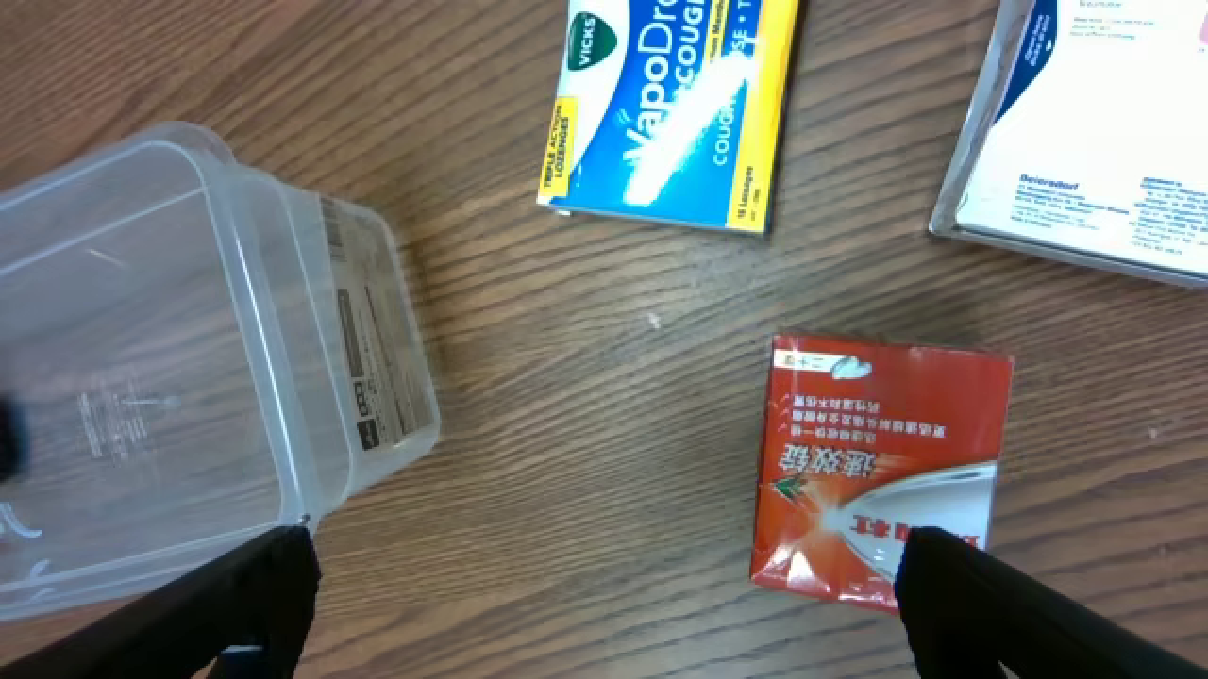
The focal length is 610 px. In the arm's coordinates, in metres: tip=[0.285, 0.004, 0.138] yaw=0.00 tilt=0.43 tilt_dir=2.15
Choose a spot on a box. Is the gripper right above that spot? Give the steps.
Box: pixel (888, 412)
Going straight down, the gripper lands at: (694, 402)
Error right in the picture ~ 0.064 m
Error up in the picture ~ 0.005 m
Picture right, in the arm's axes = (cos(yaw), sin(yaw)) = (cos(0.00), sin(0.00)) = (1.000, 0.000)
Picture up, in the arm's axes = (-sin(yaw), cos(yaw)) = (0.000, 1.000)
Move = error right * picture right + error up * picture up = 0.064 * (1.000, 0.000) + 0.005 * (0.000, 1.000) = (0.064, 0.005) m
Goal = tip + move = (0.285, 0.004) + (0.064, 0.005) = (0.349, 0.009) m
Distance to move = sqrt(0.064**2 + 0.005**2) = 0.064 m
Lined up (within 0.02 m)? 0.064 >= 0.02, so no
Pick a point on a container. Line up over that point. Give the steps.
Container: pixel (216, 380)
Going straight down, the gripper lands at: (694, 402)
Error right in the picture ~ -0.236 m
Error up in the picture ~ -0.002 m
Picture right, in the arm's axes = (cos(yaw), sin(yaw)) = (cos(0.00), sin(0.00)) = (1.000, 0.000)
Picture up, in the arm's axes = (-sin(yaw), cos(yaw)) = (0.000, 1.000)
Move = error right * picture right + error up * picture up = -0.236 * (1.000, 0.000) + (-0.002) * (0.000, 1.000) = (-0.236, -0.002) m
Goal = tip + move = (0.285, 0.004) + (-0.236, -0.002) = (0.049, 0.002) m
Distance to move = sqrt((-0.236)**2 + (-0.002)**2) = 0.236 m
Lined up to begin with (within 0.02 m)? 0.236 >= 0.02, so no
